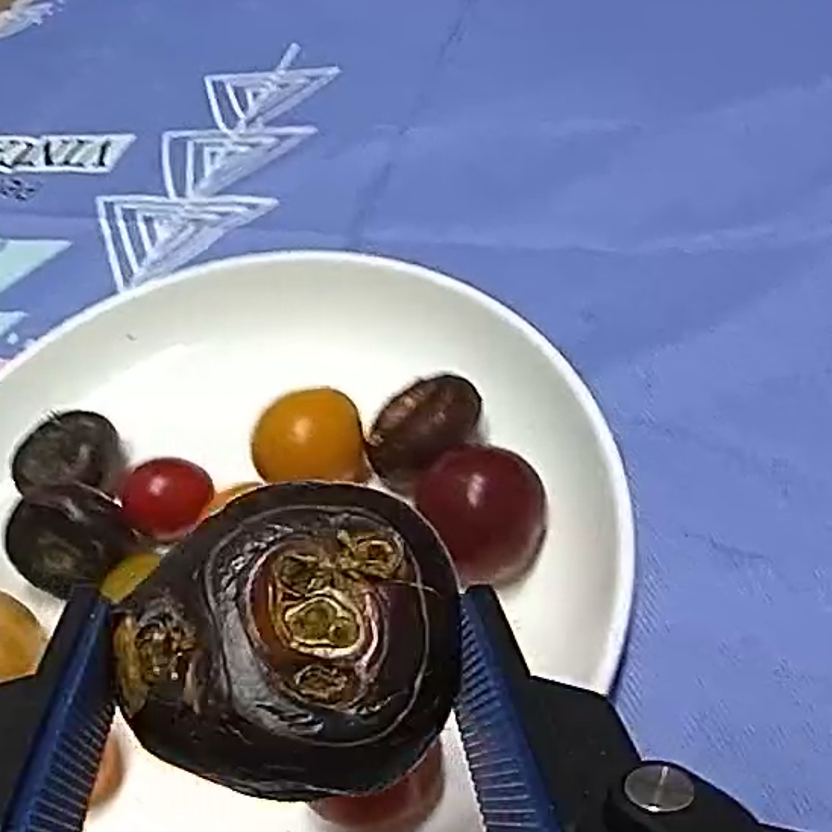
If a hand at the photo's centre retreats from the dark wrinkled fruit at 284,658, does it go right or left?
1: left 2: right
2
Is the pixel column number of the dark wrinkled fruit at 284,658 higher than that of the image's centre column?
1: no 2: yes
1
